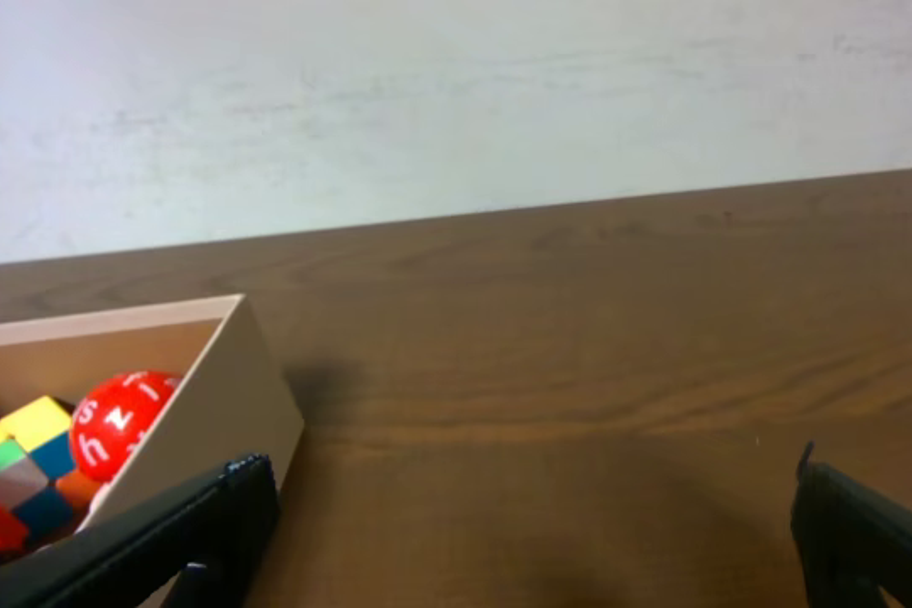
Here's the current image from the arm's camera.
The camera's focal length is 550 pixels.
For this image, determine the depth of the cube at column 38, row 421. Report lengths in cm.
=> 31.0 centimetres
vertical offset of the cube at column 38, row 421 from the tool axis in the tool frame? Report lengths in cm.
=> down: 11.9 centimetres
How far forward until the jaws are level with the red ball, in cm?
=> 16.0 centimetres
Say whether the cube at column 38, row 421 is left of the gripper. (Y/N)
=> Y
